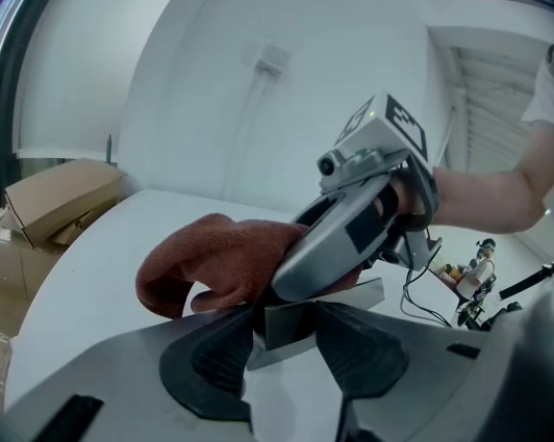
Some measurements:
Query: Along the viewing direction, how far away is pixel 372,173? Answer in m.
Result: around 0.115 meters
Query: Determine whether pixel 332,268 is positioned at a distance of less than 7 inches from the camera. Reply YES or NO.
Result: YES
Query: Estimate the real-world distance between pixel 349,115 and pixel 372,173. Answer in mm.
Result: around 665 millimeters
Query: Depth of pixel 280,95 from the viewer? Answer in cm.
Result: around 45.4 centimeters
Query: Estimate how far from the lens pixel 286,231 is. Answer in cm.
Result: around 10.6 centimeters
